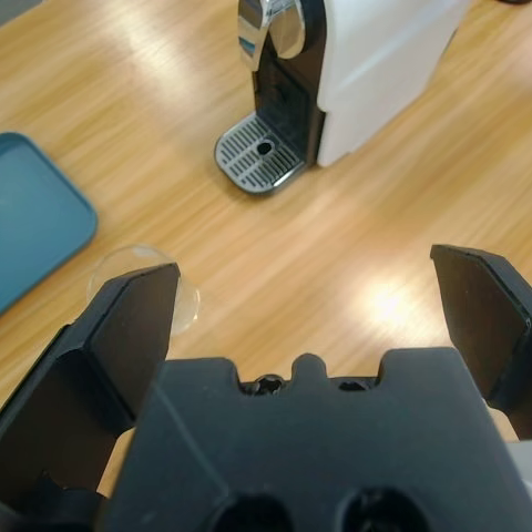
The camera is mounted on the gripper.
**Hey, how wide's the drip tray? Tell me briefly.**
I'd say 8.1 centimeters.

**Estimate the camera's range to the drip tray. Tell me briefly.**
It's about 35.2 centimeters away.

